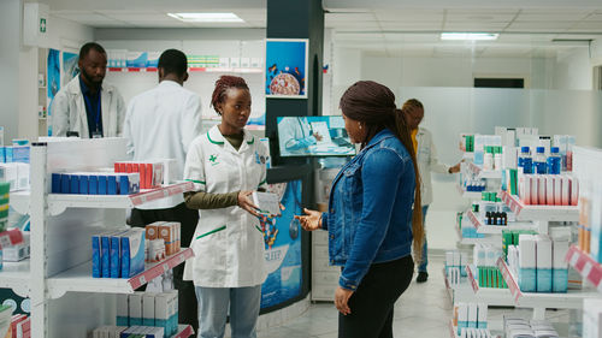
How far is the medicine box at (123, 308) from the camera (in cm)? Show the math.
Edges: (122, 294), (122, 326)
True span ≈ 16.0 cm
Span in the image = 326 − 294 = 32 px
Focal length ≈ 660 px
Distance = focal length × true span ÷ span in the image = 660 × 16.0 ÷ 32 = 330.0 cm
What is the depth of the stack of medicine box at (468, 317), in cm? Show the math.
Edges: (452, 319), (487, 319)
True span ≈ 22.6 cm
Span in the image = 487 − 452 = 35 px
Distance = focal length × true span ÷ span in the image = 660 × 22.6 ÷ 35 = 426.2 cm
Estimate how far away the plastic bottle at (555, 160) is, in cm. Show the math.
Edges: (554, 146), (554, 174)
True span ≈ 15.4 cm
Span in the image = 174 − 146 = 28 px
Distance = focal length × true span ÷ span in the image = 660 × 15.4 ÷ 28 = 363.0 cm
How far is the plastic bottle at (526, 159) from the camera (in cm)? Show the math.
Edges: (525, 146), (525, 173)
True span ≈ 15.1 cm
Span in the image = 173 − 146 = 27 px
Distance = focal length × true span ÷ span in the image = 660 × 15.1 ÷ 27 = 369.1 cm
